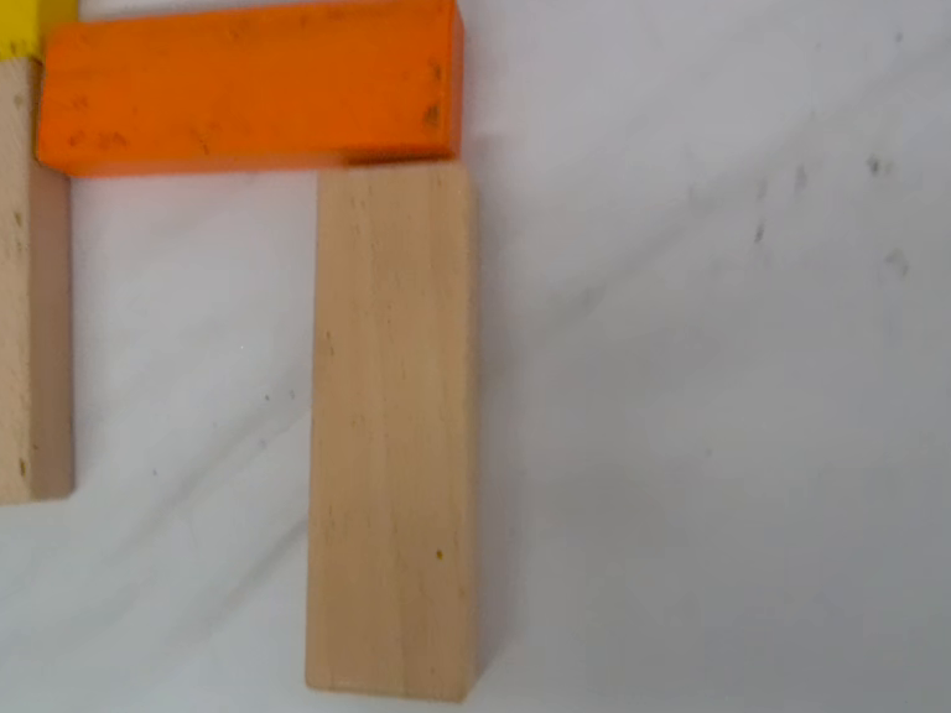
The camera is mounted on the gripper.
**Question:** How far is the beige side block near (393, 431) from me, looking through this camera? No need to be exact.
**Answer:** 15 centimetres

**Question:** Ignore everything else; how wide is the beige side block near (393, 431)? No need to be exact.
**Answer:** 3 centimetres

